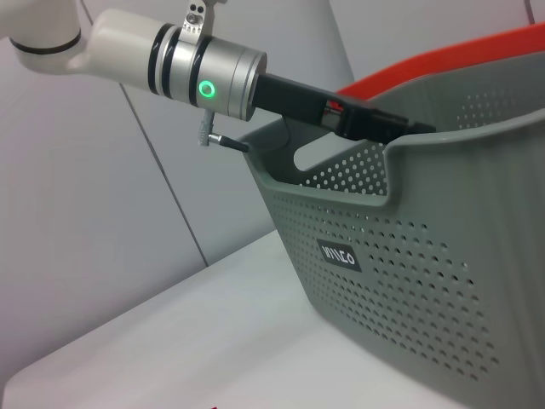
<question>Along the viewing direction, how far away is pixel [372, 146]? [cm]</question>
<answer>Around 58.9cm.</answer>
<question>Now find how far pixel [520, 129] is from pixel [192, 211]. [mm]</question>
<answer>Around 641mm.</answer>
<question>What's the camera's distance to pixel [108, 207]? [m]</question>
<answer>Around 0.754m.</answer>
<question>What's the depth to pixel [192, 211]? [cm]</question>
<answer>Around 80.5cm.</answer>
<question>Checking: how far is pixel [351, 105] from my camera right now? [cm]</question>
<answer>Around 38.1cm.</answer>
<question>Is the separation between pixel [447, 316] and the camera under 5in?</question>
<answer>No.</answer>
